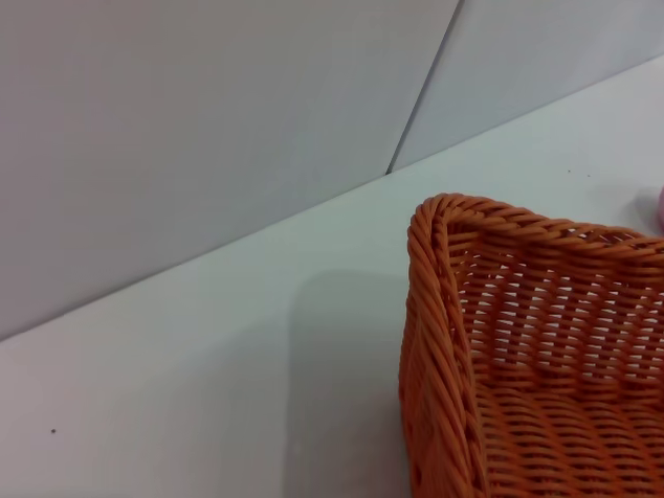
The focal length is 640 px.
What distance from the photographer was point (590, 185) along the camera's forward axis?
1.603 ft

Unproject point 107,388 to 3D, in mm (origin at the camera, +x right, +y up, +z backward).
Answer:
(-101, -63, -286)

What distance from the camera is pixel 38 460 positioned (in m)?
0.260

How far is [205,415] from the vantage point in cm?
28.6

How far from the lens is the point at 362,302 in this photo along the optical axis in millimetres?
353

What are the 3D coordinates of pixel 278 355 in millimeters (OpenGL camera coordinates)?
(-27, -53, -316)

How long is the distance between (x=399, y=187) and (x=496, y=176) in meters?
0.083

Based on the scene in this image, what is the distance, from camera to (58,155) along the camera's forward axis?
0.239 m

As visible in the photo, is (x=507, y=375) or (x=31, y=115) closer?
(x=31, y=115)

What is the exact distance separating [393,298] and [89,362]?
6.40 inches

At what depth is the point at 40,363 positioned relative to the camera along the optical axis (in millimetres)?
287

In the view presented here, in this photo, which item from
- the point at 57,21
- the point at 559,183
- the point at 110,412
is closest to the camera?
the point at 57,21

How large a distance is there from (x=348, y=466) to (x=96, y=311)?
0.141 metres

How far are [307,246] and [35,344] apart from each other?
152 mm

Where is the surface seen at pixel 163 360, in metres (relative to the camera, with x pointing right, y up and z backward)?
(-0.079, -0.053, -0.301)

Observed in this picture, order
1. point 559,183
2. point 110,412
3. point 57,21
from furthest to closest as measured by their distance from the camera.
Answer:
point 559,183 → point 110,412 → point 57,21

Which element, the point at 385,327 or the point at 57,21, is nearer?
the point at 57,21

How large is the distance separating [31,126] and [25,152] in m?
0.012

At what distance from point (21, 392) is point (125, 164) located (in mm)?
109

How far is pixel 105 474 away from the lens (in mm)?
262

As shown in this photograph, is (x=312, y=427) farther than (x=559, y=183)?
No

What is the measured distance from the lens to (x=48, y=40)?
203mm

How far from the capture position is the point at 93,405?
28.0 cm
